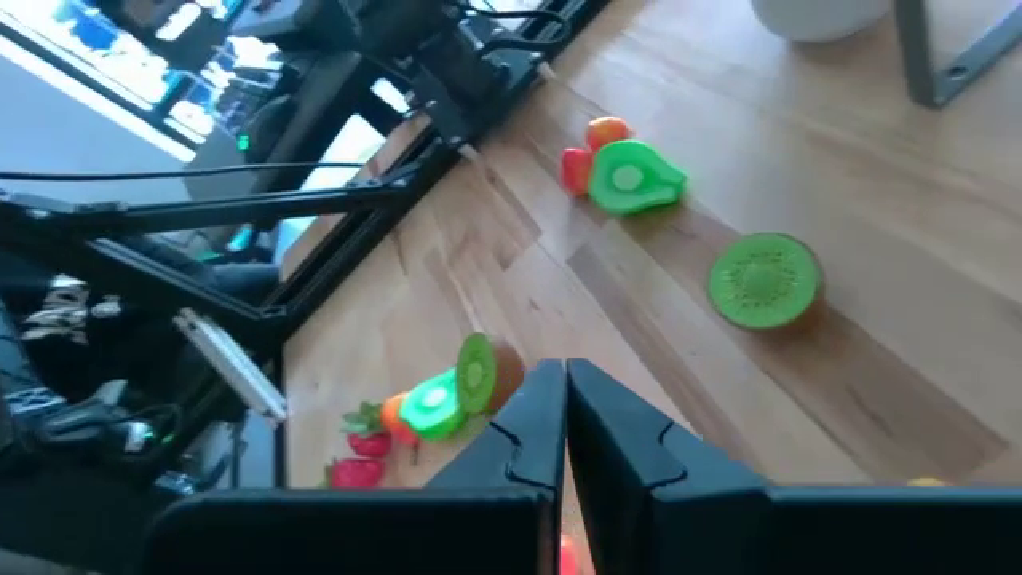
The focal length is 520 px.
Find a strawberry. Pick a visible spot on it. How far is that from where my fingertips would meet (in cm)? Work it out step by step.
Where the fingertips would meet: at (572, 375), depth ~ 10.9 cm
Strawberry: at (353, 473), depth ~ 37.0 cm
Ahead = object depth - fingertip depth = 37.0 - 10.9 = 26.1 cm
Right of the fingertips ~ -13.2 cm
Down from the fingertips ~ 11.6 cm
Distance = sqrt(ahead**2 + right**2 + down**2) = sqrt(26.1**2 + (-13.2)**2 + 11.6**2) = 31.5 cm
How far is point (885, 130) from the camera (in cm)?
26.4
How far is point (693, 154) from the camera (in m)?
0.339
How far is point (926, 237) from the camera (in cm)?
22.9
